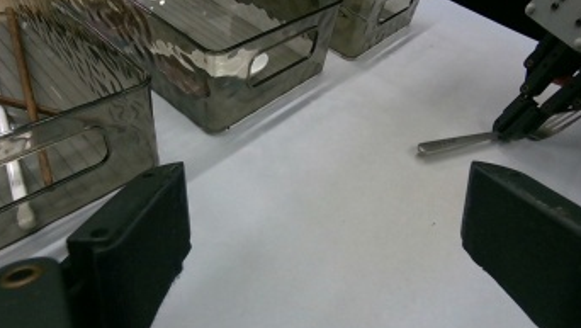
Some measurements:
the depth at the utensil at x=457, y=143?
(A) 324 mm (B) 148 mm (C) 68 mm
(A)
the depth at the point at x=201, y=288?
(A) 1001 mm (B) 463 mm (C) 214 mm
(C)
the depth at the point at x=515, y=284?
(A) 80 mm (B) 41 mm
(A)
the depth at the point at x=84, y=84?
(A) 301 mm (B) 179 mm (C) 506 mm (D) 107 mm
(A)
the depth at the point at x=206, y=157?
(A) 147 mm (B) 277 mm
(B)
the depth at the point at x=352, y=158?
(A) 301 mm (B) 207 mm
(A)
